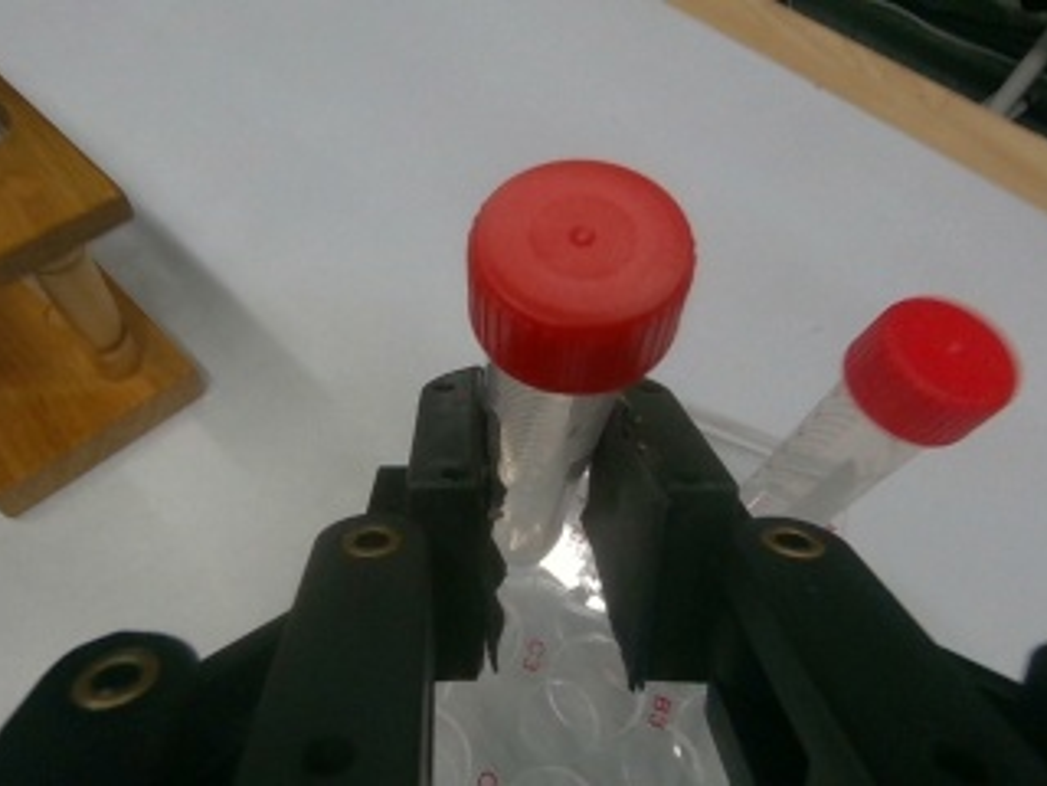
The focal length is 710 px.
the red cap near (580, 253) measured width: 1.6 centimetres.
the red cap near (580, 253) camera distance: 5.1 centimetres.
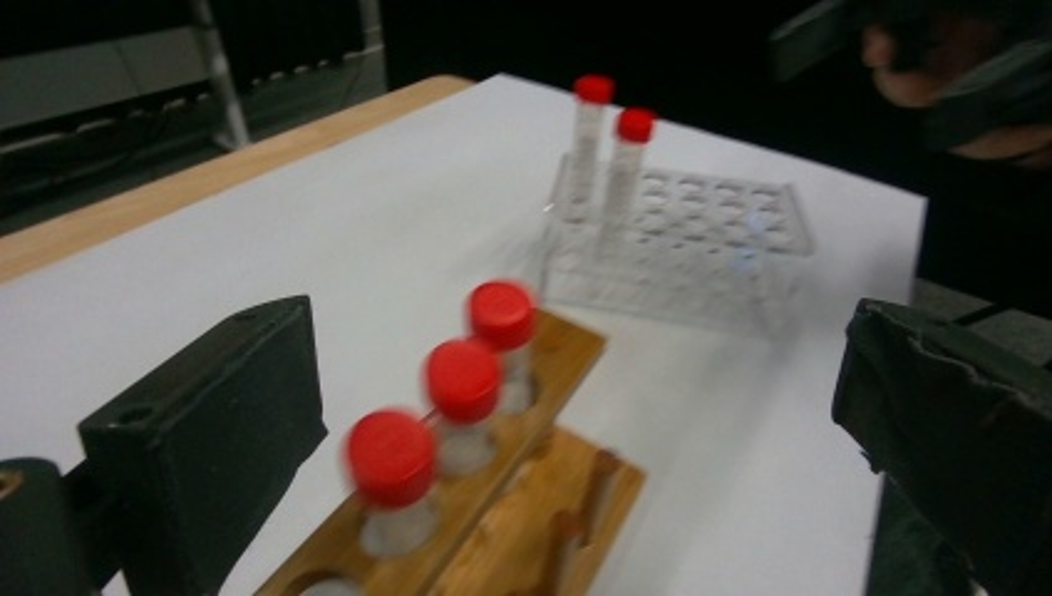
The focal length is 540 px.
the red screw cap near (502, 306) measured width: 1.9 centimetres.
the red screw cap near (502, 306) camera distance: 15.8 centimetres.
